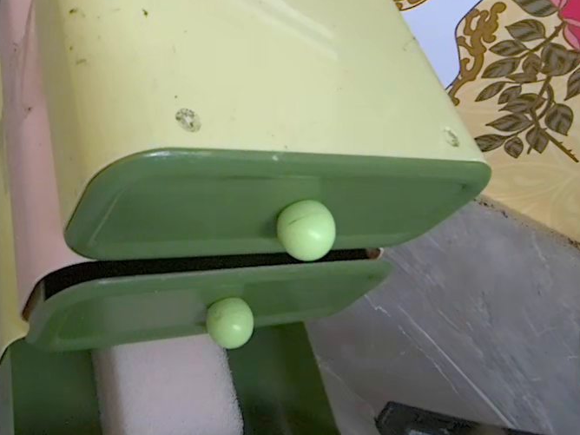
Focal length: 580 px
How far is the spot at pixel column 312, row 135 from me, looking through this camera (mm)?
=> It's roughly 229 mm from the lens.
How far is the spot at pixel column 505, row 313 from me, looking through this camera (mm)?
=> It's roughly 624 mm from the lens.
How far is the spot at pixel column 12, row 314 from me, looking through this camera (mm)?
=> It's roughly 285 mm from the lens.
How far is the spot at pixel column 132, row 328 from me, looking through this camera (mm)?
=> It's roughly 283 mm from the lens.
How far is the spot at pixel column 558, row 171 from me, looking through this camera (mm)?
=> It's roughly 718 mm from the lens.
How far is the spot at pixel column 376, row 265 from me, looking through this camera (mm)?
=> It's roughly 324 mm from the lens.
